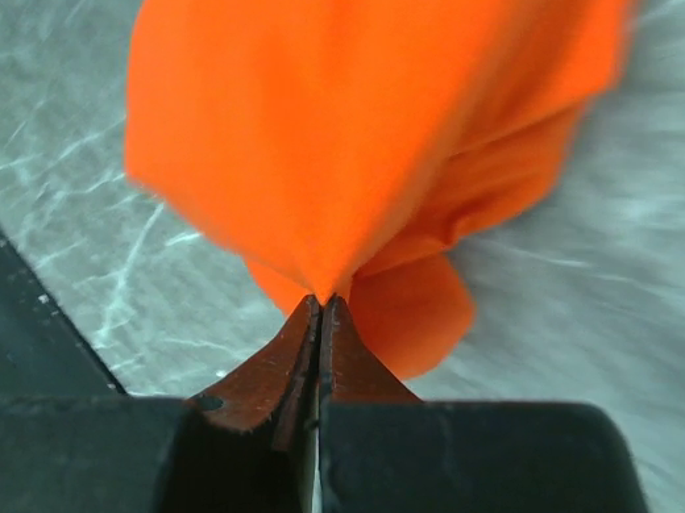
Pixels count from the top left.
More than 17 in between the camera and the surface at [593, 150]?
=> nope
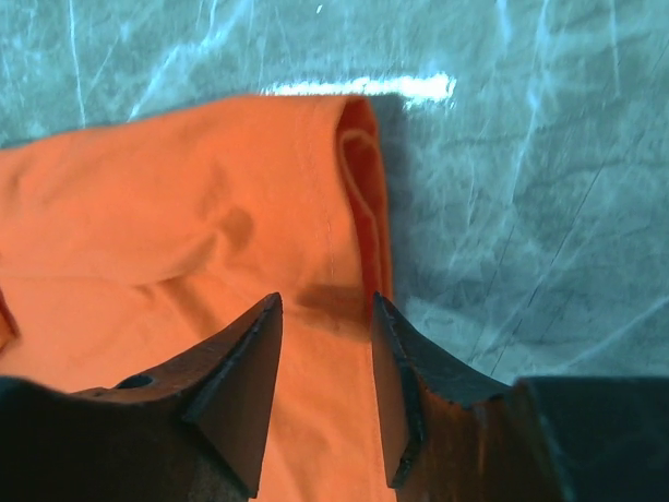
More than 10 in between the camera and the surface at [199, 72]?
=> nope
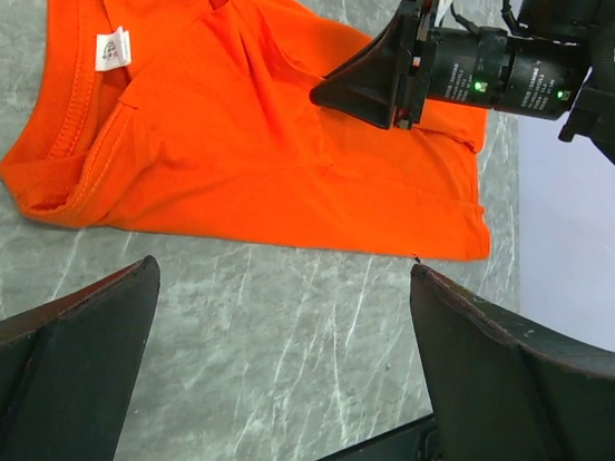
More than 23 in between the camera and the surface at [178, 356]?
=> nope
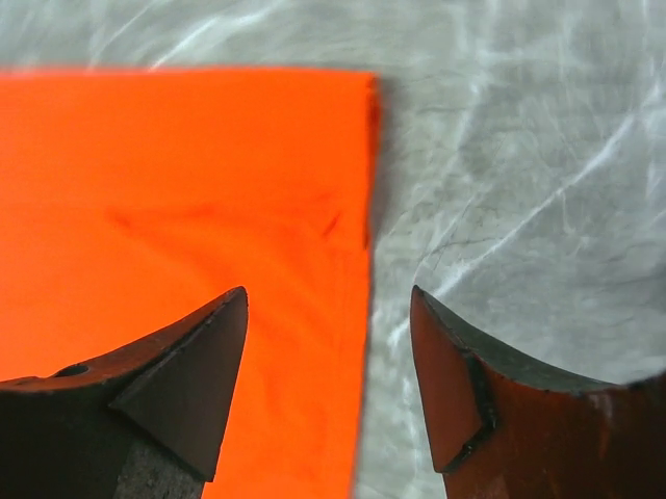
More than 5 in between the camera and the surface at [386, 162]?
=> yep
